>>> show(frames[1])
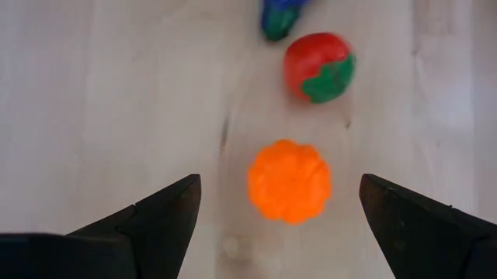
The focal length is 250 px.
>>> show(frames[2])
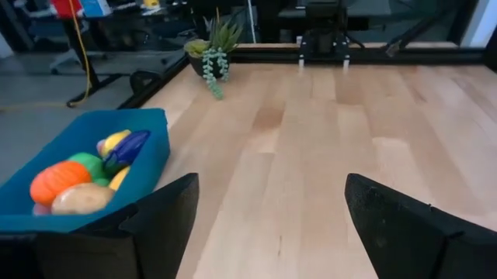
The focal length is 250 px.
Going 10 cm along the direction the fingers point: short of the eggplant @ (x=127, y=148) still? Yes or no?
yes
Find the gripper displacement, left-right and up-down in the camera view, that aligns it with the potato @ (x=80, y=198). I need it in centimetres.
Translate 16.9 cm to the left and 7.3 cm down.
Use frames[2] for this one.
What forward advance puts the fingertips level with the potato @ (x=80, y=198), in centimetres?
Estimated 10.3 cm.
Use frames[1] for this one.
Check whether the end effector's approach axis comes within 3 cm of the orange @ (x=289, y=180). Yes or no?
yes
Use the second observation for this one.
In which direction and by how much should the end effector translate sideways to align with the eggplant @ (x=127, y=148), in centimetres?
16.5 cm to the left.
